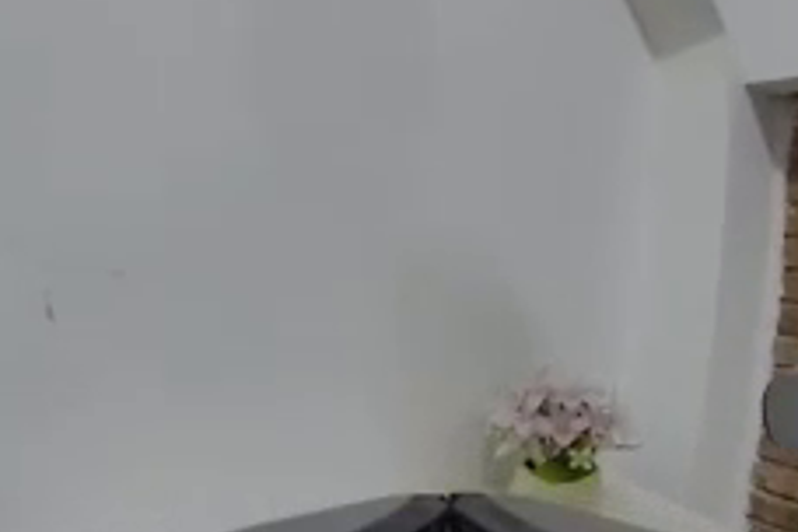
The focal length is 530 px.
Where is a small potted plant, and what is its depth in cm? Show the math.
Pixel: (551, 425)
Endpoints: (517, 464), (604, 393)
Span in pixels = √((604 − 517)² + (464 − 393)²) = 112 px
Actual span ≈ 14.4 cm
Depth = focal length × actual span ÷ span in pixels = 530 × 14.4 ÷ 112 = 68.1 cm
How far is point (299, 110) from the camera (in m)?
0.57
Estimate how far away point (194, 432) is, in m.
0.51
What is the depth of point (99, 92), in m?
0.46
